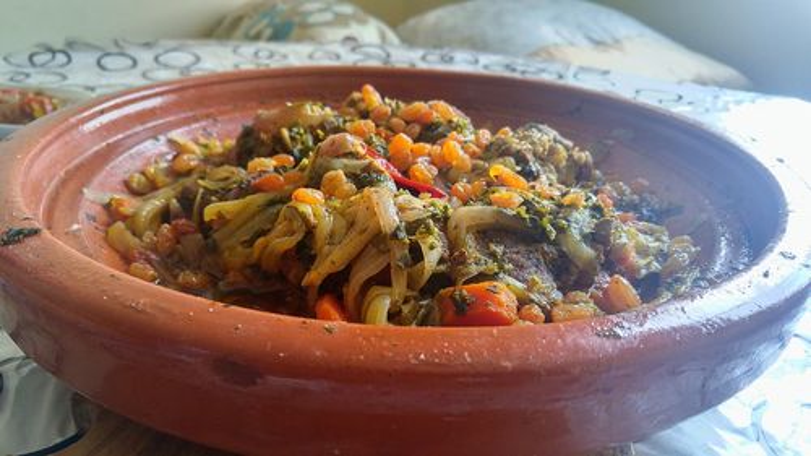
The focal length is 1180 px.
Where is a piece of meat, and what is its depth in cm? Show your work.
Position in the image: (542, 154)
Edge pixels: (493, 140), (594, 171)
Size in pixels = sqrt((594 - 493)**2 + (171 - 140)**2) = 106 px
Actual size ~ 4.4 cm
Depth = focal length * actual size / size in pixels = 1180 * 4.4 / 106 = 49.0 cm
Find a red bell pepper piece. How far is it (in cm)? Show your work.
Position in the image: (404, 179)
Edge pixels: (367, 153), (446, 197)
Size in pixels = sqrt((446 - 367)**2 + (197 - 153)**2) = 90 px
Actual size ~ 3.4 cm
Depth = focal length * actual size / size in pixels = 1180 * 3.4 / 90 = 44.6 cm
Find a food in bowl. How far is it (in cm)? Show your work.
Position in the image: (398, 221)
Edge pixels: (106, 202), (690, 240)
Size in pixels = sqrt((690 - 106)**2 + (240 - 202)**2) = 585 px
Actual size ~ 21.0 cm
Depth = focal length * actual size / size in pixels = 1180 * 21.0 / 585 = 42.4 cm
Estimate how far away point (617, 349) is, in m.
0.312
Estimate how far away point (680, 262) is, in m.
0.433
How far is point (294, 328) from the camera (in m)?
0.311
